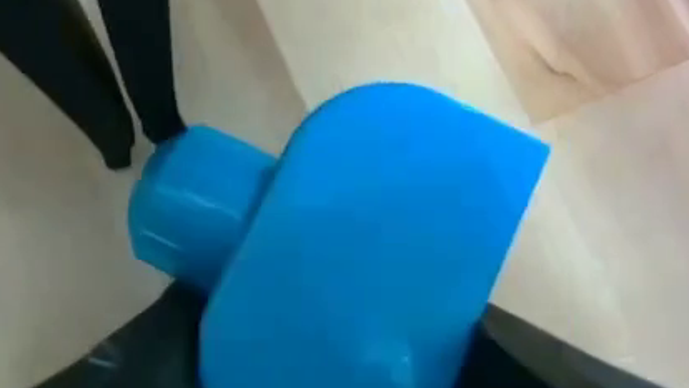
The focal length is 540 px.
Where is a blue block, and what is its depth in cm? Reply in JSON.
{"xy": [366, 288], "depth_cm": 7.9}
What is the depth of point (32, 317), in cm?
9.9
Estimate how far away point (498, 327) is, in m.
0.080
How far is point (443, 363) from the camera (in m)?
0.077
